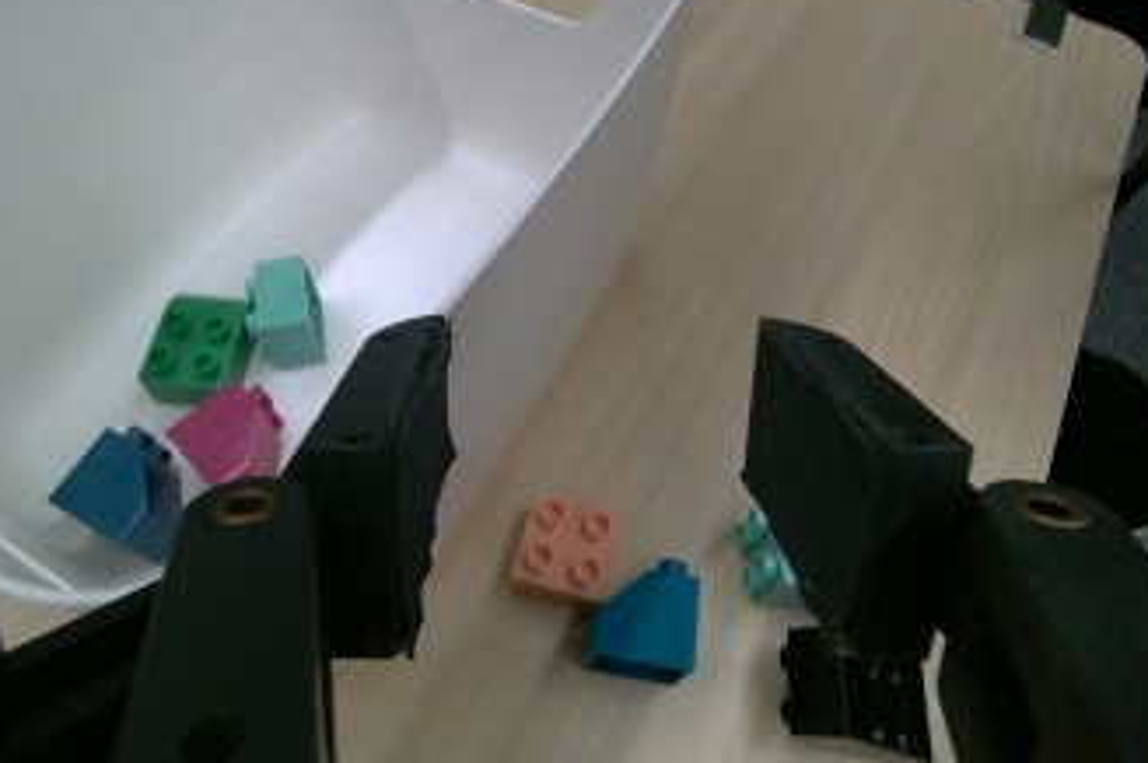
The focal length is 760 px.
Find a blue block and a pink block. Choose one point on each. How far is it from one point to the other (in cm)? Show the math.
Blue block: pixel (117, 488), depth ≈ 24.1 cm
Pink block: pixel (229, 432), depth ≈ 25.4 cm
Gap across the image ≈ 3.5 cm
Depth gap = 25.4 − 24.1 = 1.3 cm
Distance = √(gap across the image² + depth gap²) = √(3.5² + 1.3²) = 3.7 cm
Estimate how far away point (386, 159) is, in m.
0.365
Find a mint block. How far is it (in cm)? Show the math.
Location: (285, 313)
Opposite edges: (276, 262), (291, 369)
Size in pixels = √((291 − 276)² + (369 − 262)²) = 108 px
Actual size ≈ 4.2 cm
Depth = focal length × actual size ÷ size in pixels = 760 × 4.2 ÷ 108 = 29.6 cm
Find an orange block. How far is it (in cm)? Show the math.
Location: (568, 551)
Opposite edges: (555, 596), (581, 506)
Size in pixels = √((581 − 555)² + (596 − 506)²) = 94 px
Actual size ≈ 3.1 cm
Depth = focal length × actual size ÷ size in pixels = 760 × 3.1 ÷ 94 = 25.1 cm
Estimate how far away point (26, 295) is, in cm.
26.4
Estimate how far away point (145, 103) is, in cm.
28.1
